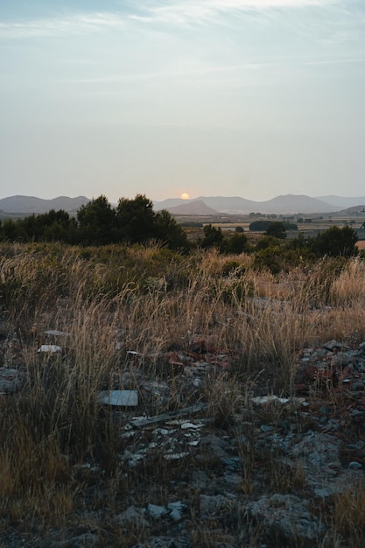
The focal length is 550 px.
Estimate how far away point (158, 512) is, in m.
2.998
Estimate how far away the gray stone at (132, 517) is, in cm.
290.6
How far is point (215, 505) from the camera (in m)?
3.033
